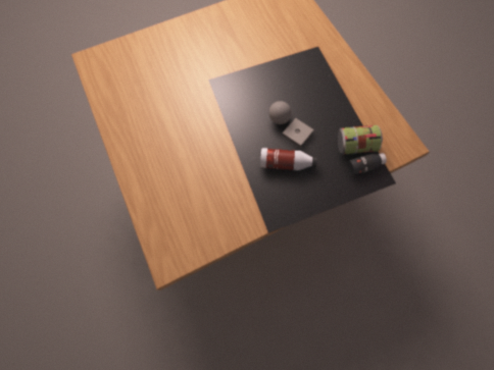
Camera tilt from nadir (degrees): 22
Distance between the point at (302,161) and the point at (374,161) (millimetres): 198
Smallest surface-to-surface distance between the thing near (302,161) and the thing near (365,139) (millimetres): 73
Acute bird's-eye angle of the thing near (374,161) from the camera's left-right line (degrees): 16
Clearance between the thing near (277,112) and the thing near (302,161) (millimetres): 88
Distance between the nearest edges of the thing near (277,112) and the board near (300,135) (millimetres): 11
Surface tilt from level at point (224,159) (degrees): 0
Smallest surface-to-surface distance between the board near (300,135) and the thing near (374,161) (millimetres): 137
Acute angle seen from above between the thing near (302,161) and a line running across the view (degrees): 7
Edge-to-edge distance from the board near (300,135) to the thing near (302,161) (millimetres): 29
